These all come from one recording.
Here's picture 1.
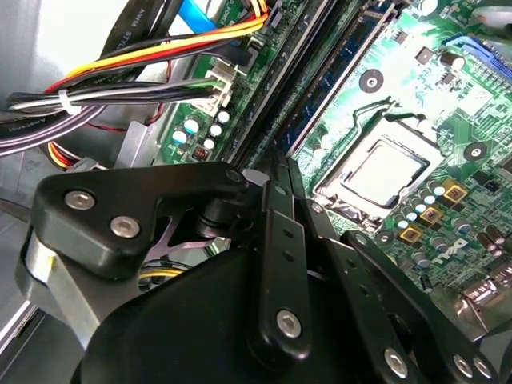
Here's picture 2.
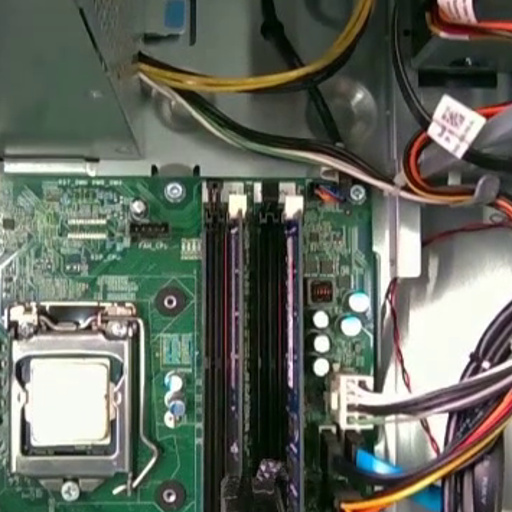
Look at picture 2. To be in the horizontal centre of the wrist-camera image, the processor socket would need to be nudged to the right.
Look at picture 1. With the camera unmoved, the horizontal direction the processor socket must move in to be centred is left.
